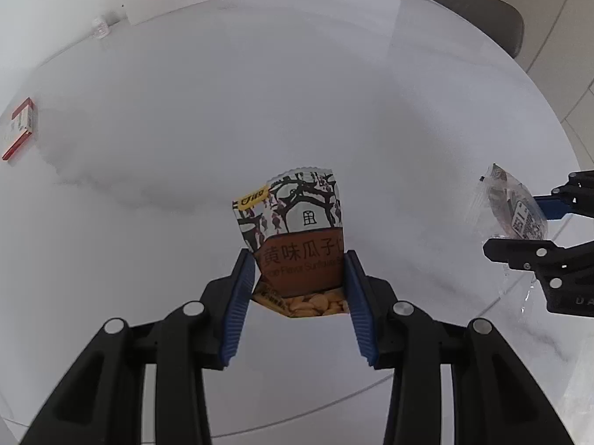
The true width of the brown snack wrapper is 41 millimetres.
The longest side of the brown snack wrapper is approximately 66 millimetres.
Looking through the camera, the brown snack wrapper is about 117 millimetres away.
